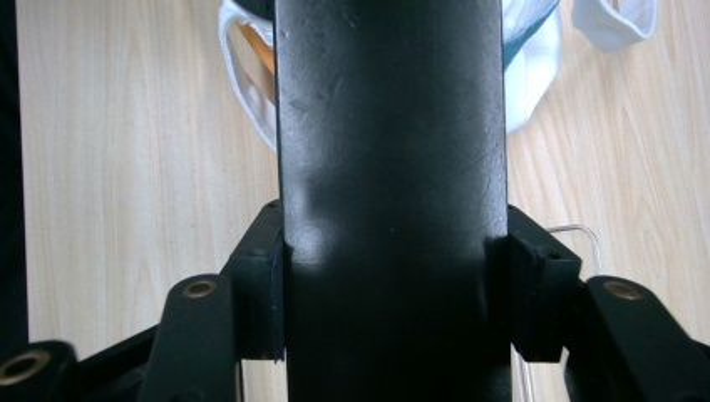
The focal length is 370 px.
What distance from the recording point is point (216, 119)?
0.243 metres

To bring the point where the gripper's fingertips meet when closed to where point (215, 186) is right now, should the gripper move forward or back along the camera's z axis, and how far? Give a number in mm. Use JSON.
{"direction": "forward", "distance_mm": 125}

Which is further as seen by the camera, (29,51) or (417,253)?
(29,51)

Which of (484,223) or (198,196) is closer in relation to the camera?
(484,223)

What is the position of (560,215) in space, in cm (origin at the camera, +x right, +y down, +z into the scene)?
(15.5, 1.1, 27.3)

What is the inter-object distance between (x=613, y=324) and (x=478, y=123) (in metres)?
0.045

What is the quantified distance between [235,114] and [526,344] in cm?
22.4

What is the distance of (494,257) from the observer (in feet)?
0.262

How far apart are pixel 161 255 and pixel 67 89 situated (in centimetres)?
12.3

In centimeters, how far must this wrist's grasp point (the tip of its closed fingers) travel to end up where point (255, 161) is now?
15.4

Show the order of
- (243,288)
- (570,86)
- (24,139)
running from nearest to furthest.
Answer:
1. (243,288)
2. (24,139)
3. (570,86)

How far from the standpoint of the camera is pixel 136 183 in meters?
0.231

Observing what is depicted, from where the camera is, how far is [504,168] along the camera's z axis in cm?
7.9

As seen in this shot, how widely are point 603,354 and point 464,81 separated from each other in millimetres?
57

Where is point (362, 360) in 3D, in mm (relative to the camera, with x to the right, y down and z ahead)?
(2, 35, 80)

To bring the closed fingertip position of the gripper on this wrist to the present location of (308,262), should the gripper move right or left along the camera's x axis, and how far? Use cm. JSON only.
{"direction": "left", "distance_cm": 1.9}

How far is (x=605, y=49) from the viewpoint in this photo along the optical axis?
0.241 m

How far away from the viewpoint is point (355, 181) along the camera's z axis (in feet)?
0.260

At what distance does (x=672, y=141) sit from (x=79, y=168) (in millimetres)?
438

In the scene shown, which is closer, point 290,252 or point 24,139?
point 290,252

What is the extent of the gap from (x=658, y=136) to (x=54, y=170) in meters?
0.441

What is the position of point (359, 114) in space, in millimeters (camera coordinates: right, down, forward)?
(1, -19, 79)

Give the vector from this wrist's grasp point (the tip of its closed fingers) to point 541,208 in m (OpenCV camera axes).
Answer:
(0.131, -0.001, 0.158)

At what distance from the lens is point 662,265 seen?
0.281 m

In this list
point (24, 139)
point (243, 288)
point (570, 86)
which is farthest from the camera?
point (570, 86)

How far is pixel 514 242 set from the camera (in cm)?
7.8

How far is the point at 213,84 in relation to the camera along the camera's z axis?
24.5 centimetres
